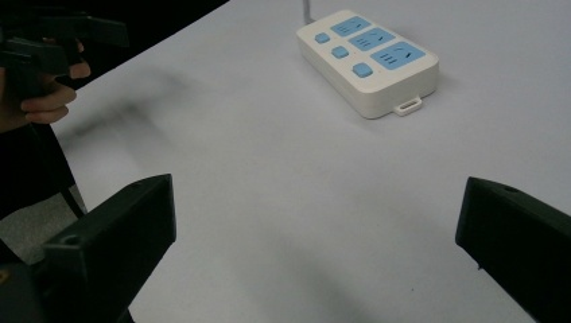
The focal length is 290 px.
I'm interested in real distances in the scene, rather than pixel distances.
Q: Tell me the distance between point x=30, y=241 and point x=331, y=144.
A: The estimated distance from point x=331, y=144 to point x=30, y=241 is 158.6 centimetres.
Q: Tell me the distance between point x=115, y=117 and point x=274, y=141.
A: The estimated distance from point x=274, y=141 to point x=115, y=117 is 25.5 centimetres.
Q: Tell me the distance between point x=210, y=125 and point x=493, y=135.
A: The estimated distance from point x=493, y=135 to point x=210, y=125 is 24.9 centimetres.
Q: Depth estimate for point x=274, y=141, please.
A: The depth of point x=274, y=141 is 26.4 centimetres.
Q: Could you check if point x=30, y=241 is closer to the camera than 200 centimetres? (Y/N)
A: Y
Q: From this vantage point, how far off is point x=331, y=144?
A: The z-distance from the camera to point x=331, y=144 is 24.1 centimetres.
